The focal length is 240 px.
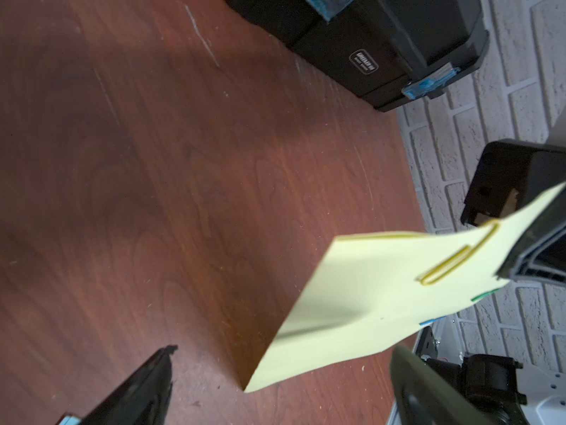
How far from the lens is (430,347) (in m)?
0.483

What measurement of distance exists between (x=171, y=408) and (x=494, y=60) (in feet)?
2.322

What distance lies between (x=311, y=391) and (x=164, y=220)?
0.227m

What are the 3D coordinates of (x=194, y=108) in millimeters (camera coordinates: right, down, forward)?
(-78, -85, 213)

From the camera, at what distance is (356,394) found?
0.309 meters

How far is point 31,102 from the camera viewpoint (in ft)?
0.467

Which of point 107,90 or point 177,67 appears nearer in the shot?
point 107,90

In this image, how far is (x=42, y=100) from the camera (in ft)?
0.479

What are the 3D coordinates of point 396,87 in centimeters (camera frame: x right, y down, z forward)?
(19.1, -19.6, 40.5)

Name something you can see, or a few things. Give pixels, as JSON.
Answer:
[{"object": "blue clip", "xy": [428, 323]}, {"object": "yellow paperclip", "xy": [452, 263]}, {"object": "green clip", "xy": [483, 295]}]

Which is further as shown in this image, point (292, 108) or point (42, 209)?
point (292, 108)

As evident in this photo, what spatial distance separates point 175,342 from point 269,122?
0.719 ft

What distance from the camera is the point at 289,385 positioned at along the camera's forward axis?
0.776ft

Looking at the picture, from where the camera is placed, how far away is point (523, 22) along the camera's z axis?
436 millimetres

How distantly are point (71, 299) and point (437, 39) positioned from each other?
452mm

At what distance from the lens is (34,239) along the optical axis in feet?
0.439

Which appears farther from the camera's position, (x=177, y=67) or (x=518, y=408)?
(x=518, y=408)

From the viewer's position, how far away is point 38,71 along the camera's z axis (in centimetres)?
14.7
